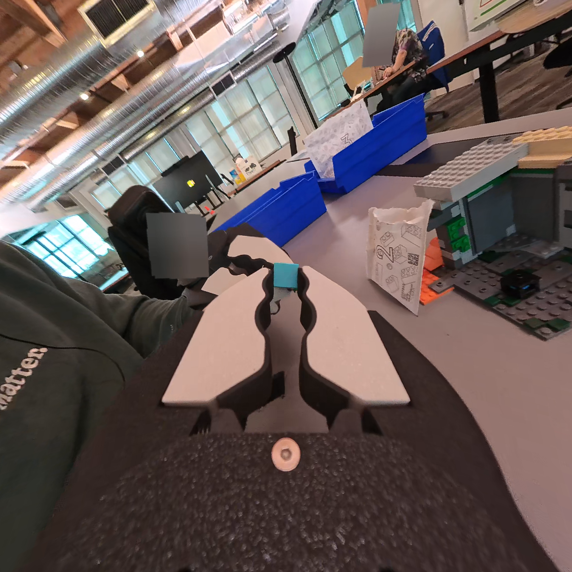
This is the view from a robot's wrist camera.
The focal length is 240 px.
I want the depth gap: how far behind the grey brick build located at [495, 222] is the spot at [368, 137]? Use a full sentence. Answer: Depth-wise, the spot at [368, 137] exceeds the grey brick build located at [495, 222] by 14.3 in.
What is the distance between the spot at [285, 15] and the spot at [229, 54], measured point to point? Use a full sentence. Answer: The spot at [285, 15] and the spot at [229, 54] sit about 51.9 in from each other.
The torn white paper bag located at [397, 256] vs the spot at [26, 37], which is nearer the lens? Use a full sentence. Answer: In the depth comparison of the torn white paper bag located at [397, 256] and the spot at [26, 37], the closer one is the torn white paper bag located at [397, 256].
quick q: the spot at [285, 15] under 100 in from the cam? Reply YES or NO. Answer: NO
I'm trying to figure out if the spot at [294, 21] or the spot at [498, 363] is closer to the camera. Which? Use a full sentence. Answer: Between the spot at [294, 21] and the spot at [498, 363], the one closer to the camera is the spot at [498, 363].
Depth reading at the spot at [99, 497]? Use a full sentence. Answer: The range from the camera to the spot at [99, 497] is 1.8 in.
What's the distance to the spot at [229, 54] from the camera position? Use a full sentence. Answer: The distance between the lens and the spot at [229, 54] is 191.5 in.
